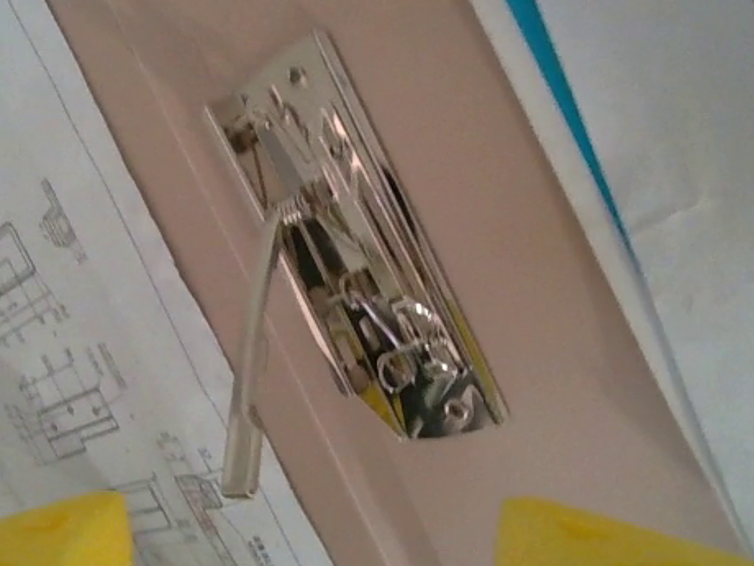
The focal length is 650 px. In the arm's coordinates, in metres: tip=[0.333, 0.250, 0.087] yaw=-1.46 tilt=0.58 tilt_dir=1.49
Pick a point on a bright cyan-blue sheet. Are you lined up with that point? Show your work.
Bright cyan-blue sheet: pixel (531, 43)
Spot straight below the gripper: (479, 351)
Offset right in the picture ≈ 0.005 m
Offset up in the picture ≈ 0.067 m
Picture right, in the arm's axes = (cos(yaw), sin(yaw)) = (cos(-1.46), sin(-1.46)) = (0.111, -0.994)
Picture up, in the arm's axes = (-sin(yaw), cos(yaw)) = (0.994, 0.111)
Move = offset right × picture right + offset up × picture up = 0.005 × (0.111, -0.994) + 0.067 × (0.994, 0.111) = (0.067, 0.002) m
Target = tip + move = (0.333, 0.250) + (0.067, 0.002) = (0.400, 0.252) m
Length of the move = √(0.067² + 0.002²) = 0.067 m
Lined up (within 0.02 m)? 0.067 ≥ 0.02, so no
